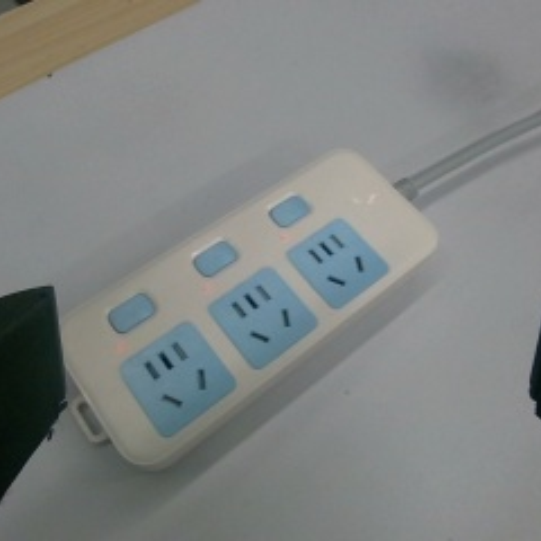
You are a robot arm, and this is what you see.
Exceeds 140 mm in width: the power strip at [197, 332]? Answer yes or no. no
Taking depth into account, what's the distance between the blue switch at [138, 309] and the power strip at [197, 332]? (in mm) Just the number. 26
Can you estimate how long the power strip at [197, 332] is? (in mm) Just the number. 177
